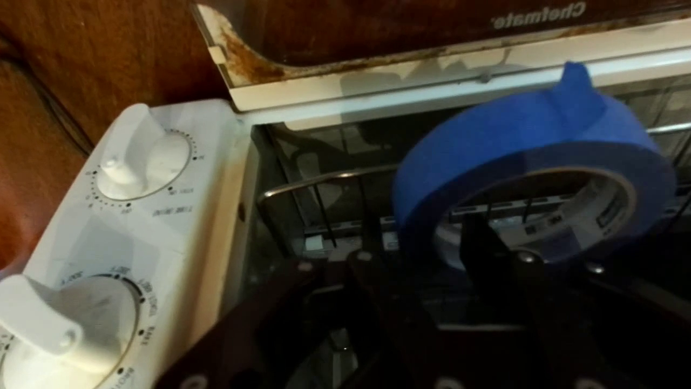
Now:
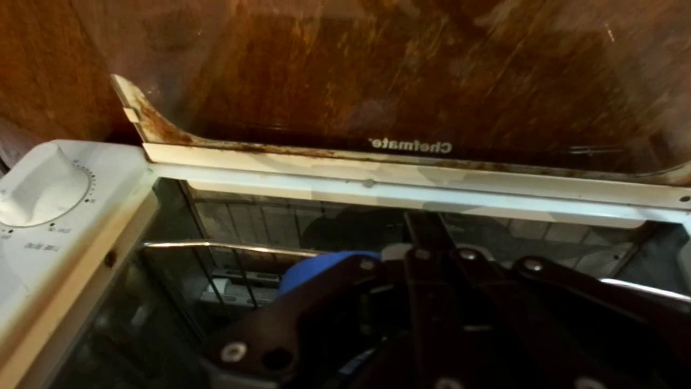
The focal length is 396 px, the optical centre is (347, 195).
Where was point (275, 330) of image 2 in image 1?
on the gripper
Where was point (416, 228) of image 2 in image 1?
on the gripper
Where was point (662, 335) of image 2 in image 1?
on the gripper
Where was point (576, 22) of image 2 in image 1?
out of view
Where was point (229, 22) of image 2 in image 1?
out of view
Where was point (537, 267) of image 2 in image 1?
on the gripper
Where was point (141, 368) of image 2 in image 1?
hidden
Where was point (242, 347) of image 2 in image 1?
on the gripper
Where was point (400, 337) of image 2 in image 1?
on the gripper
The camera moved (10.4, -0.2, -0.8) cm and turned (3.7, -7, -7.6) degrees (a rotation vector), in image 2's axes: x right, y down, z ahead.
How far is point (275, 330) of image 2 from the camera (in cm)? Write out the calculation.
Same point in image 1: it moves with the camera, so can't triangulate
Depth by eye: about 9.2 cm
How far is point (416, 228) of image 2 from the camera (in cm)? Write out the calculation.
Same point in image 1: it moves with the camera, so can't triangulate
Depth by eye: about 15.0 cm
